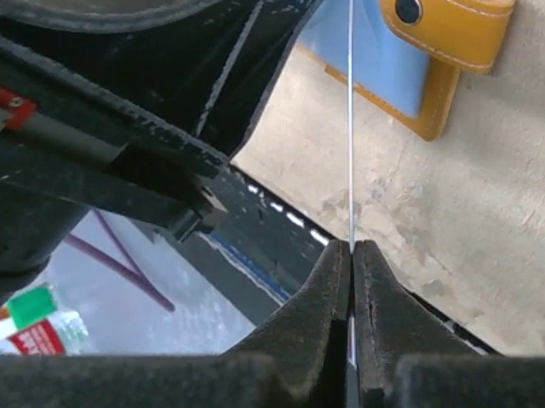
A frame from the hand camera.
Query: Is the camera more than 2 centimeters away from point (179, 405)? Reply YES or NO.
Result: YES
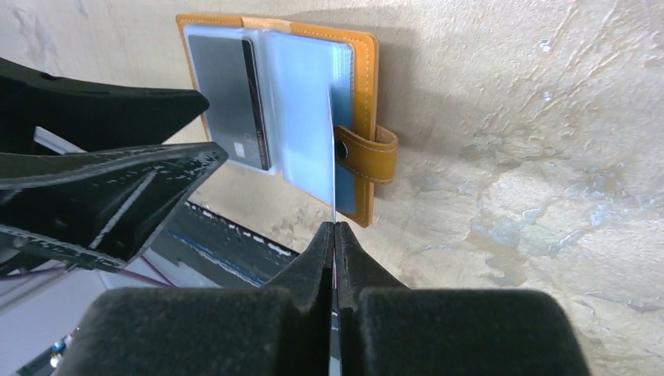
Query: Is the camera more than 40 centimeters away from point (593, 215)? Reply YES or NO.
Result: NO
